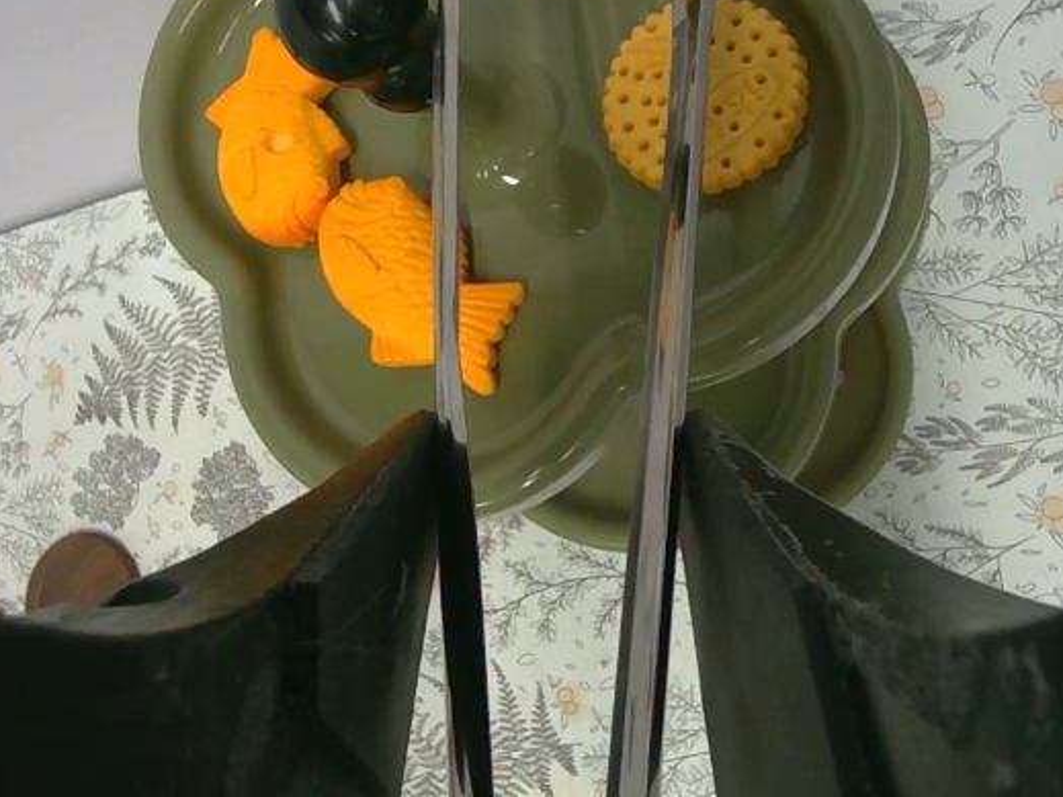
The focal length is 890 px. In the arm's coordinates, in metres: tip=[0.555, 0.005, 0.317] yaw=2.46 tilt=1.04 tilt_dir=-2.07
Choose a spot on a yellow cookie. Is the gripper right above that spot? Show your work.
Yellow cookie: pixel (756, 85)
Going straight down, the gripper lands at: (756, 434)
Gap right in the image ≈ 0.029 m
Gap up in the image ≈ 0.077 m
Image right, in the arm's axes = (cos(yaw), sin(yaw)) = (cos(2.46), sin(2.46)) = (-0.777, 0.630)
Image up, in the arm's axes = (-sin(yaw), cos(yaw)) = (-0.630, -0.777)
Move = gap right · image right + gap up · image up = 0.029 · (-0.777, 0.630) + 0.077 · (-0.630, -0.777) = (-0.071, -0.042) m
Target = tip + move = (0.555, 0.005) + (-0.071, -0.042) = (0.484, -0.037) m
Length of the move = √((-0.071)² + (-0.042)²) = 0.082 m
Lined up (within 0.02 m)? 0.082 ≥ 0.02, so no
